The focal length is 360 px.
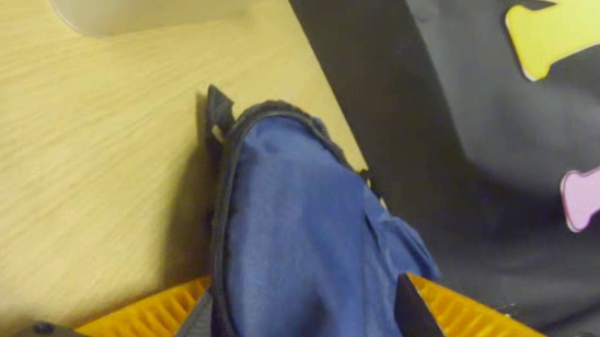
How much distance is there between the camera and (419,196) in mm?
701

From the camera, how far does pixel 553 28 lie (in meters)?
0.46

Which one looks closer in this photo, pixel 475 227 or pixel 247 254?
pixel 247 254

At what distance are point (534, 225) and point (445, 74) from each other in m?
0.44

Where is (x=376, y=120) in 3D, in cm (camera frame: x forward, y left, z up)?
(63.2, -14.1, 9.9)

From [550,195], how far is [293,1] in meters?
0.67

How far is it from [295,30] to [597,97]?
613 mm

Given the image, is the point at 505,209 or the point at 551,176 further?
the point at 505,209

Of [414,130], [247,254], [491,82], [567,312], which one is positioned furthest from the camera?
[567,312]

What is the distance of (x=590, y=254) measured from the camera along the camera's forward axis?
61.8cm

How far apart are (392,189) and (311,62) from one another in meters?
0.34

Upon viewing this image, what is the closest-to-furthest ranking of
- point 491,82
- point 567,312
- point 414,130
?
point 491,82 < point 414,130 < point 567,312

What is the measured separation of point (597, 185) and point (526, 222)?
189 mm

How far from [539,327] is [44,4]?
1167mm

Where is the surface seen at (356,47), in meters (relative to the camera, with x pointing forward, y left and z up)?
(0.566, -0.097, 0.236)

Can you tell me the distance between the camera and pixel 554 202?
0.60 m

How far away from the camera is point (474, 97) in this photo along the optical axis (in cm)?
55.3

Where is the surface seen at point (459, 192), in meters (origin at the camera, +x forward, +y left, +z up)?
(0.660, -0.323, -0.061)

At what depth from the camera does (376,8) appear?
51.8 cm

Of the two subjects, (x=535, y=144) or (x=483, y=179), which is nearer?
(x=535, y=144)

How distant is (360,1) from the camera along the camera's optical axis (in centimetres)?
51.9

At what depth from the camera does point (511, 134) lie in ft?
1.85

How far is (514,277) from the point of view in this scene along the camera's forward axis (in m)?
0.70
